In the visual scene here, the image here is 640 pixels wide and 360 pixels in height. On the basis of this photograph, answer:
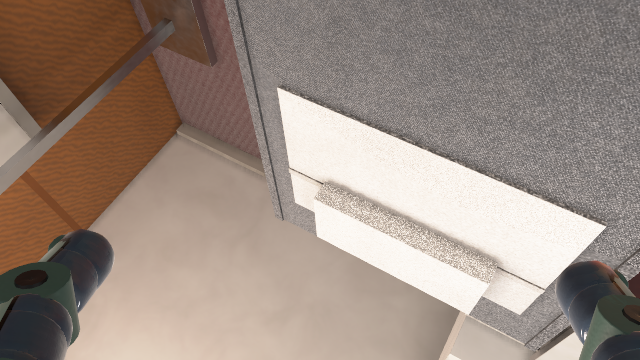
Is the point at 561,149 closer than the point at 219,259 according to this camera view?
Yes

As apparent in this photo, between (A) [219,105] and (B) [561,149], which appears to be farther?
(A) [219,105]

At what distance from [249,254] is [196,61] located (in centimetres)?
125.5

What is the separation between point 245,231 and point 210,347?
2.524 ft

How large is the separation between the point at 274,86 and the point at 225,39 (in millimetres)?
1378

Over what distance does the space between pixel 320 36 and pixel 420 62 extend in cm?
25.3

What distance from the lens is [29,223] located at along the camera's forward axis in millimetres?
2899

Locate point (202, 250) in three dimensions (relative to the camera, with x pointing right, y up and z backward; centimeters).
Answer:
(-77.0, -46.2, -324.4)

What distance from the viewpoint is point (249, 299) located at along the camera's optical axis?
3.05 meters

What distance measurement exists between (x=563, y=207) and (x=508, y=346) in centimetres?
105.3

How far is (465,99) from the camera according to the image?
1077 mm

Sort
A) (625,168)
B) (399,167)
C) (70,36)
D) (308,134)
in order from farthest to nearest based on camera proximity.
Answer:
(70,36), (308,134), (399,167), (625,168)

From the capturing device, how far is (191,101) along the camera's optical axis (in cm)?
344.0

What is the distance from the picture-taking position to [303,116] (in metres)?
1.44

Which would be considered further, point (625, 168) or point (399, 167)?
point (399, 167)

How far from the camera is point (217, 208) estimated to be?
341.1 cm

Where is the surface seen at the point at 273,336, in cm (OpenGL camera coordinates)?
(-27.5, -92.5, -292.5)

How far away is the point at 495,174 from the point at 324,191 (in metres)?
0.60

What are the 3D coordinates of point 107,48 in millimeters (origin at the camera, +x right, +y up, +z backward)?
(-1230, 761, -2864)

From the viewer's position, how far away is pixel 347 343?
2.89 m

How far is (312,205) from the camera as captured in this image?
1.88 meters

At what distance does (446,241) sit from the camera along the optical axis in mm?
1525

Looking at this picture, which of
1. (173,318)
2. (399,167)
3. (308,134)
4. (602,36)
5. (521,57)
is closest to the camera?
(602,36)
